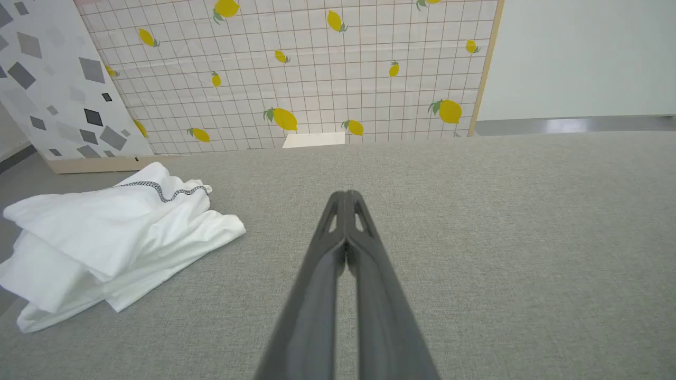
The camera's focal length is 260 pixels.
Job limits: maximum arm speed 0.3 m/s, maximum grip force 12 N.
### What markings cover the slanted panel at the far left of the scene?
It has scattered grey and black diamond-like squares on a white background.

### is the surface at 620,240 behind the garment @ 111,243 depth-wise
Yes

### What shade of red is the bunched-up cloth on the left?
The bunched-up cloth on the left is not red; it is white.

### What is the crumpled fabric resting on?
The crumpled fabric is resting on a grey, textured surface.

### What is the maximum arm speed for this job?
0.3 m/s

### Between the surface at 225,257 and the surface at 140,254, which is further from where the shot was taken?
The surface at 225,257 is more distant.

